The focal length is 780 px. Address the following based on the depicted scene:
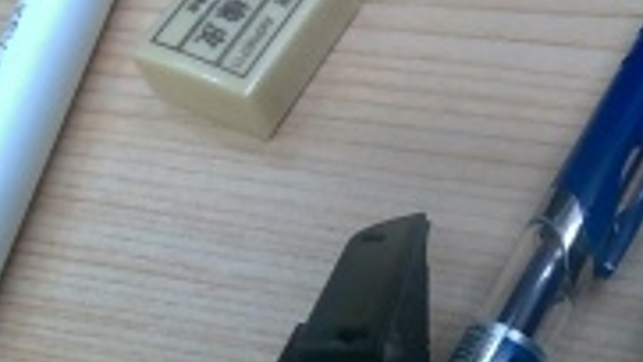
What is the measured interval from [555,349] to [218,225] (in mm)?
56

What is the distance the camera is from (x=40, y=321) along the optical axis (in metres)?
0.123

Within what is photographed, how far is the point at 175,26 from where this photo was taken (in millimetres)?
132

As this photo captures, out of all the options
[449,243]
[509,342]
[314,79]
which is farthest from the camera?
[314,79]

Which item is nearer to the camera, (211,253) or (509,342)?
(509,342)

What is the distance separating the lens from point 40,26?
0.456 ft

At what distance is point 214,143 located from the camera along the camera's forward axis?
0.441 ft

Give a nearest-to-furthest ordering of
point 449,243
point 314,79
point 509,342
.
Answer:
1. point 509,342
2. point 449,243
3. point 314,79

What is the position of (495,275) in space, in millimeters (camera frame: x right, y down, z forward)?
(26, 14, 112)

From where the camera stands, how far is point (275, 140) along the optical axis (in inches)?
5.21

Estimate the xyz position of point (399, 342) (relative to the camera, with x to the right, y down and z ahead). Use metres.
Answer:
(0.008, 0.016, 0.074)

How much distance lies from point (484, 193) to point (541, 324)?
2.7 cm

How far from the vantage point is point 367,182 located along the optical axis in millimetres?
125

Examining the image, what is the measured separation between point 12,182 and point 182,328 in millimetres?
34

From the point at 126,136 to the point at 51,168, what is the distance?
0.013 m

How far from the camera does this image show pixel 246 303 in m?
0.118

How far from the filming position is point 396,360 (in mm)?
72

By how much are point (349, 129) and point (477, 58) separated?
0.084 ft

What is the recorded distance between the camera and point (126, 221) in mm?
130

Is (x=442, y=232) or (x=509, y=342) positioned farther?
(x=442, y=232)

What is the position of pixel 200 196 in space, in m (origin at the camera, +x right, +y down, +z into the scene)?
(-0.018, 0.003, 0.129)
